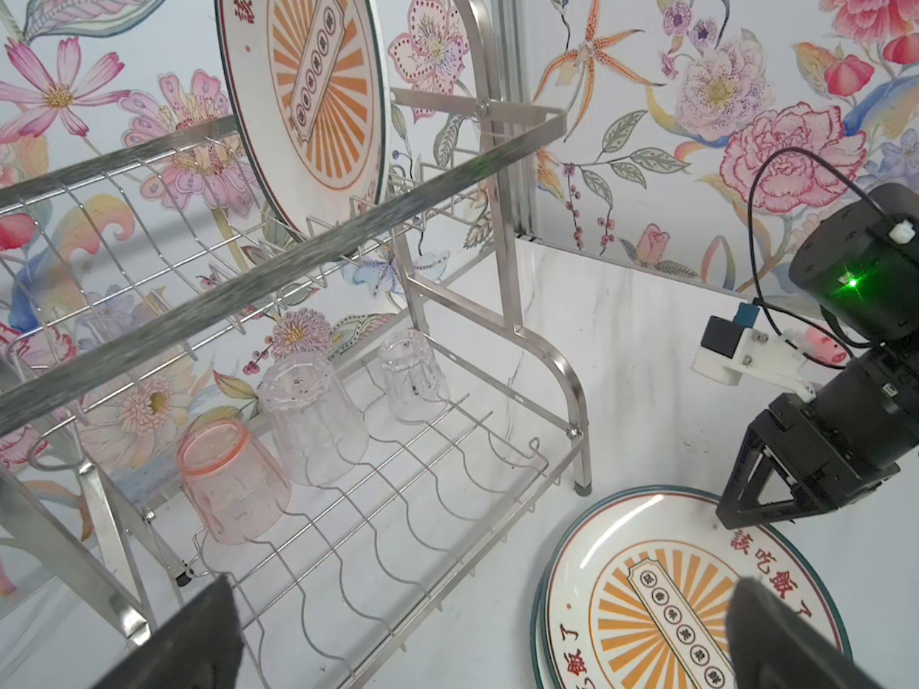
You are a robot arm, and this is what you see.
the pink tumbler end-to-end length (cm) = 10.0
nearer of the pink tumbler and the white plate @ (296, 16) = white plate
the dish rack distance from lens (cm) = 46.5
